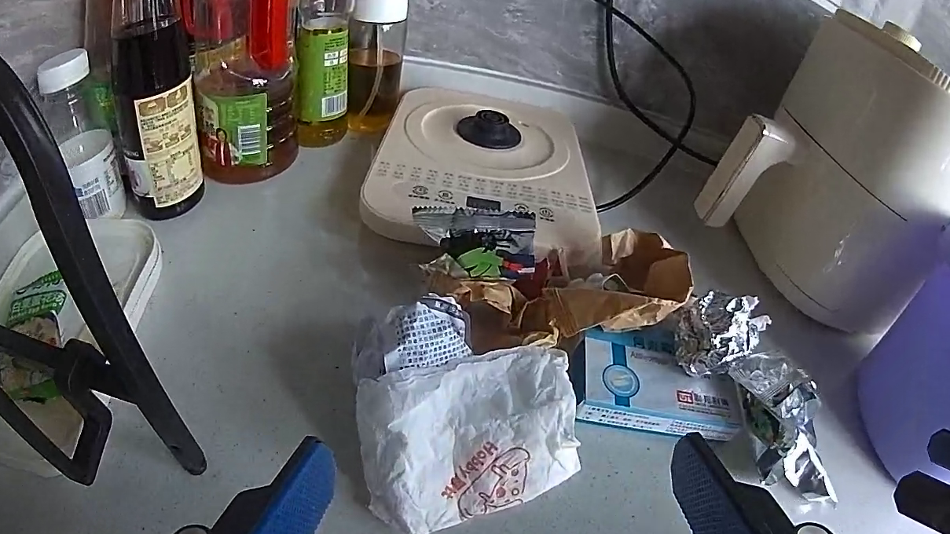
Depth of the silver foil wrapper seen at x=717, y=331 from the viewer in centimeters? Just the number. 25
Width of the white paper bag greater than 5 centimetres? yes
